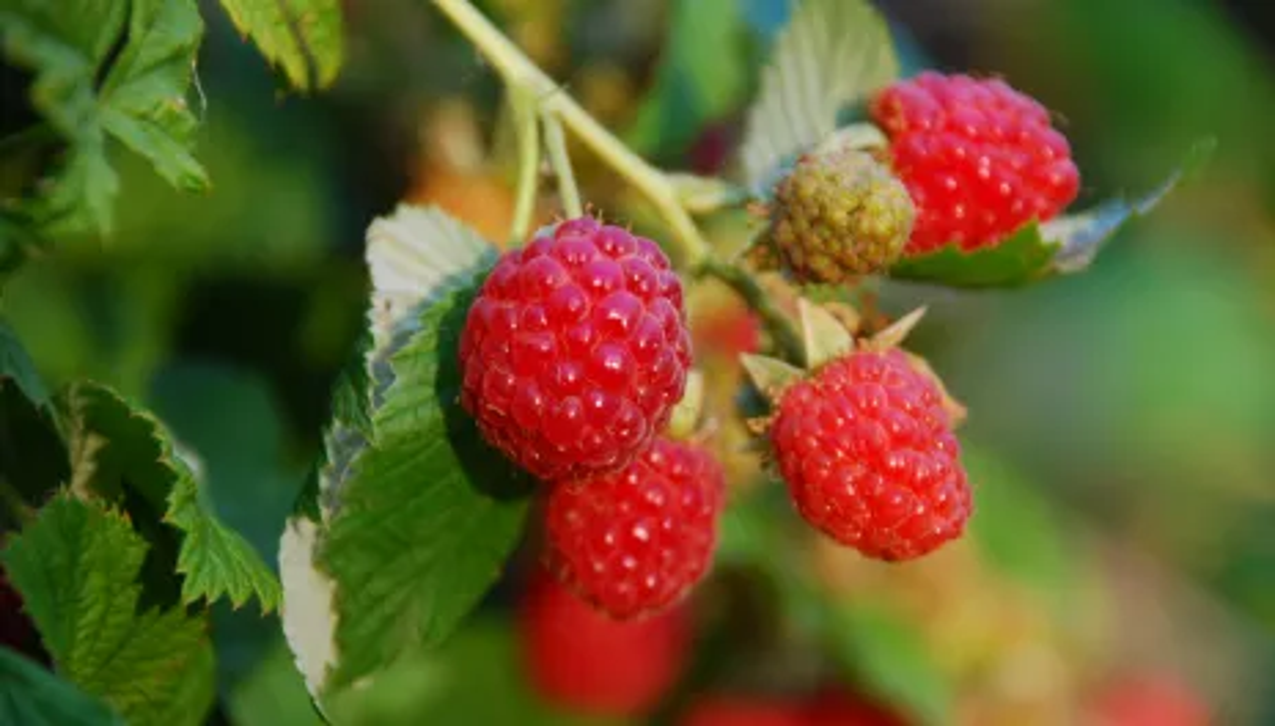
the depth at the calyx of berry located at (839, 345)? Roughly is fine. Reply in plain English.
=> It's 0.23 m away.
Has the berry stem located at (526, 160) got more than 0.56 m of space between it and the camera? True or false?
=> False.
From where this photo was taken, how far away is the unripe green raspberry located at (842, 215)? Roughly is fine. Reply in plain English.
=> The unripe green raspberry located at (842, 215) sits about 0.22 m away.
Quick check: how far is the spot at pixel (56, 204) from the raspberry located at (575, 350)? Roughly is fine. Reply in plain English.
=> That's roughly 0.04 m.
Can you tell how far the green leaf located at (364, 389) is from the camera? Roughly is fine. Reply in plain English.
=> Roughly 0.21 m from the viewpoint.
